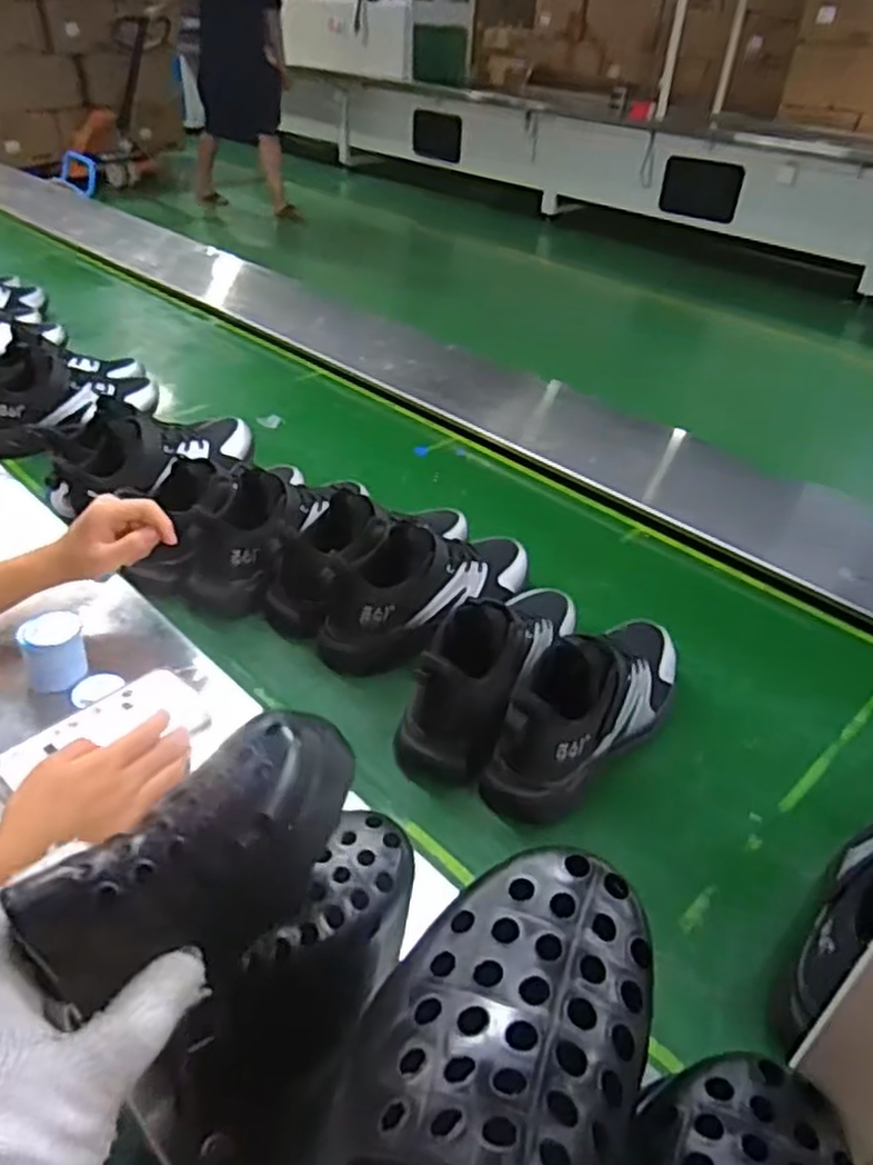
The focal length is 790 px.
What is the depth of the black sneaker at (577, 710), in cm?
70.4
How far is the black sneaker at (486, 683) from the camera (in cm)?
73.9
